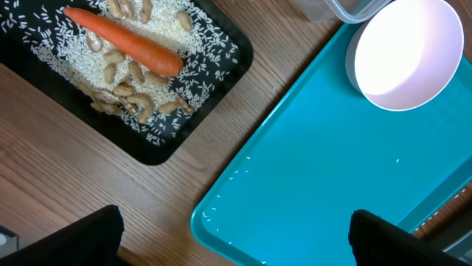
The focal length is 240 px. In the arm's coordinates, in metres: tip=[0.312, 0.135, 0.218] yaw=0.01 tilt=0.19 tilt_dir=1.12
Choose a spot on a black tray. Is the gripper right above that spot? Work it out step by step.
Black tray: at (18, 59)
Going straight down, the gripper lands at: (221, 109)
Offset right in the image ≈ -0.223 m
Offset up in the image ≈ 0.062 m
Image right, in the arm's axes = (cos(yaw), sin(yaw)) = (cos(0.01), sin(0.01)) = (1.000, 0.010)
Image up, in the arm's axes = (-sin(yaw), cos(yaw)) = (-0.010, 1.000)
Move = offset right · image right + offset up · image up = -0.223 · (1.000, 0.010) + 0.062 · (-0.010, 1.000) = (-0.224, 0.060) m
Goal = tip + move = (0.312, 0.135) + (-0.224, 0.060) = (0.088, 0.195) m
Distance to move = √((-0.224)² + 0.060²) = 0.232 m
Lined up (within 0.02 m)? 0.232 ≥ 0.02, so no
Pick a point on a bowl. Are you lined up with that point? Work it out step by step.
Bowl: at (405, 48)
Going straight down, the gripper lands at: (221, 109)
Offset right in the image ≈ 0.223 m
Offset up in the image ≈ 0.078 m
Image right, in the arm's axes = (cos(yaw), sin(yaw)) = (cos(0.01), sin(0.01)) = (1.000, 0.010)
Image up, in the arm's axes = (-sin(yaw), cos(yaw)) = (-0.010, 1.000)
Move = offset right · image right + offset up · image up = 0.223 · (1.000, 0.010) + 0.078 · (-0.010, 1.000) = (0.222, 0.080) m
Goal = tip + move = (0.312, 0.135) + (0.222, 0.080) = (0.534, 0.215) m
Distance to move = √(0.222² + 0.080²) = 0.236 m
Lined up (within 0.02 m)? 0.236 ≥ 0.02, so no
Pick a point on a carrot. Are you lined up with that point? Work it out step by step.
Carrot: at (161, 60)
Going straight down, the gripper lands at: (221, 109)
Offset right in the image ≈ -0.066 m
Offset up in the image ≈ 0.062 m
Image right, in the arm's axes = (cos(yaw), sin(yaw)) = (cos(0.01), sin(0.01)) = (1.000, 0.010)
Image up, in the arm's axes = (-sin(yaw), cos(yaw)) = (-0.010, 1.000)
Move = offset right · image right + offset up · image up = -0.066 · (1.000, 0.010) + 0.062 · (-0.010, 1.000) = (-0.067, 0.061) m
Goal = tip + move = (0.312, 0.135) + (-0.067, 0.061) = (0.245, 0.196) m
Distance to move = √((-0.067)² + 0.061²) = 0.091 m
Lined up (within 0.02 m)? 0.091 ≥ 0.02, so no
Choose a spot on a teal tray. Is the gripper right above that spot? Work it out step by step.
Teal tray: at (340, 156)
Going straight down, the gripper lands at: (221, 109)
Offset right in the image ≈ 0.166 m
Offset up in the image ≈ -0.067 m
Image right, in the arm's axes = (cos(yaw), sin(yaw)) = (cos(0.01), sin(0.01)) = (1.000, 0.010)
Image up, in the arm's axes = (-sin(yaw), cos(yaw)) = (-0.010, 1.000)
Move = offset right · image right + offset up · image up = 0.166 · (1.000, 0.010) + (-0.067) · (-0.010, 1.000) = (0.167, -0.065) m
Goal = tip + move = (0.312, 0.135) + (0.167, -0.065) = (0.479, 0.070) m
Distance to move = √(0.167² + (-0.065)²) = 0.179 m
Lined up (within 0.02 m)? 0.179 ≥ 0.02, so no
